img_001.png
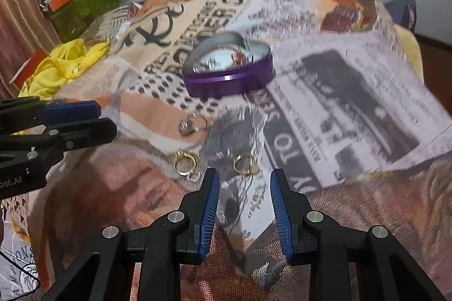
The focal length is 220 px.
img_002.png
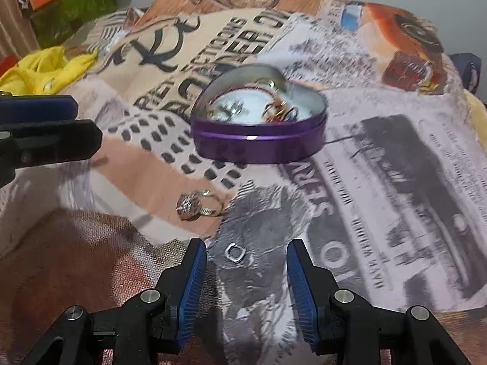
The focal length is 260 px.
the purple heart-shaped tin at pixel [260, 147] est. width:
9.8 cm
